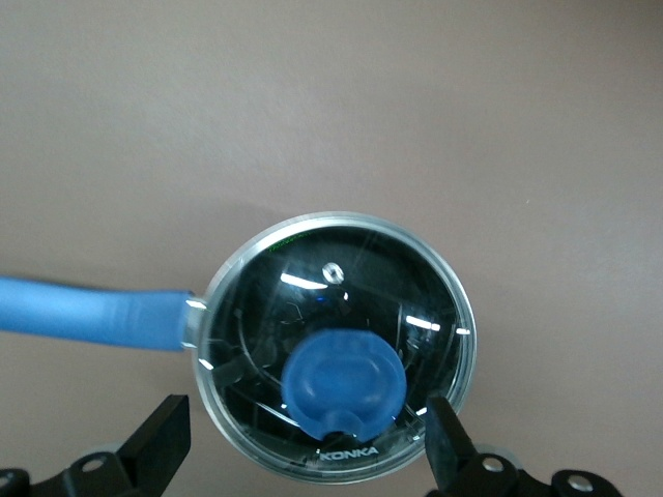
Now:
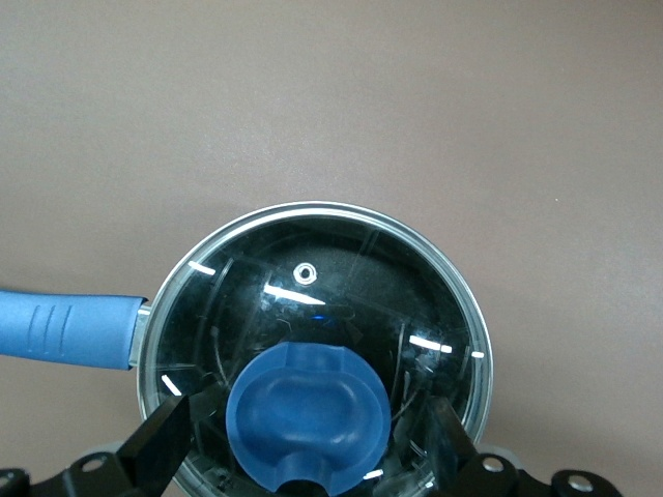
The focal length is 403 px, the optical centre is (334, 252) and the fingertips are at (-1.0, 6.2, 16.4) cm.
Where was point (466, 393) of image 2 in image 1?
[454, 363]
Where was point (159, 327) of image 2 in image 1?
[211, 317]
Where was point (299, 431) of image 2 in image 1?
[337, 395]
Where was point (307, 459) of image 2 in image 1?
[343, 415]
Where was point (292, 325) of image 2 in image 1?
[323, 312]
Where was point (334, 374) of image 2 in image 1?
[363, 353]
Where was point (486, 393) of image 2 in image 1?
[471, 364]
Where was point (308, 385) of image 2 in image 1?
[343, 362]
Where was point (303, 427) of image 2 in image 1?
[339, 392]
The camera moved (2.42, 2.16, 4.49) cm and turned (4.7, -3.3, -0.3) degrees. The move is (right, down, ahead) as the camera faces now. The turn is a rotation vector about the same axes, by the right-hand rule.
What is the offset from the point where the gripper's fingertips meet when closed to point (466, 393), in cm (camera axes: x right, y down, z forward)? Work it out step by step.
In image 1: (454, 363)
Lens distortion: small
Corrected for the turn = (454, 363) rotated by (-4.7, 3.3, 0.3) degrees = (483, 403)
Disparity in x = 483 − 466 = 17 px
Pixels from centre = 483 − 334 = 149 px
Depth = (focal length × move right − pixels from centre × move ahead) / disparity = (403 × 2.42 − 149 × 4.49) / 17 = (975.26 − 669.01) / 17 = 306.25 / 17 = 18.0 cm
Right of the camera = (x − centre x) × depth / focal length = (466 − 334) × 18.0 / 403 = 5.9 cm
Down from the camera = (y − centre y) × depth / focal length = (393 − 252) × 18.0 / 403 = 6.3 cm
From the fingertips = (right, down, depth) − fingertips = (5.9, 6.3, 18.0) − (-1.0, 6.2, 16.4) = (6.9, 0.1, 1.6) cm
If I closed now, would that point be between the fingertips? no
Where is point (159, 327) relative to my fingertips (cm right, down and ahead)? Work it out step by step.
In image 1: (211, 317)
Lens distortion: small
Corrected for the turn = (211, 317) rotated by (-4.7, 3.3, 0.3) degrees = (234, 350)
Disparity in x = 234 − 159 = 75 px
Pixels from centre = 234 − 334 = -100 px
Depth = (focal length × move right − pixels from centre × move ahead) / disparity = (403 × 2.42 − (-100) × 4.49) / 75 = (975.26 − (-449)) / 75 = 1424.26 / 75 = 19.0 cm
Right of the camera = (x − centre x) × depth / focal length = (159 − 334) × 19.0 / 403 = -8.3 cm
Down from the camera = (y − centre y) × depth / focal length = (327 − 252) × 19.0 / 403 = 3.5 cm
From the fingertips = (right, down, depth) − fingertips = (-8.3, 3.5, 19.0) − (-1.0, 6.2, 16.4) = (-7.3, -2.7, 2.6) cm
If I closed now, would that point be between the fingertips? no
